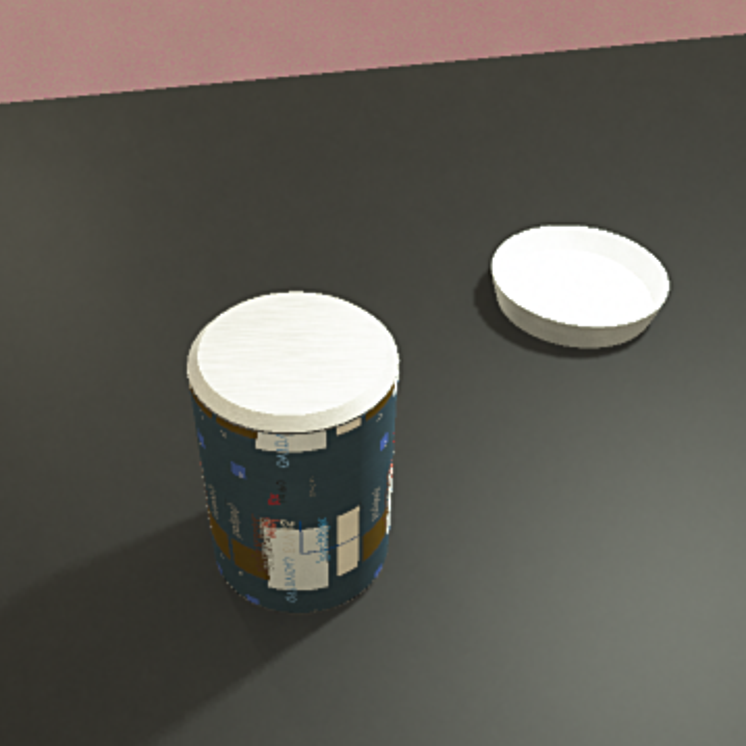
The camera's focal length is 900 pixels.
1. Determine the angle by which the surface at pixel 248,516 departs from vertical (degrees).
0
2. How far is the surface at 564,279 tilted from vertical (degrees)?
90
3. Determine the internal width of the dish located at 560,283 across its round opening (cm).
9
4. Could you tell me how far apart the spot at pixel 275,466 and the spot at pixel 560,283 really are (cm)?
28
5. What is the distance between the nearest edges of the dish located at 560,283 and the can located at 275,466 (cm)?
14
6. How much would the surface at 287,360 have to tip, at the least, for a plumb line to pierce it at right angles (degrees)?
0
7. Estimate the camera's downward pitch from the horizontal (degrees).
42
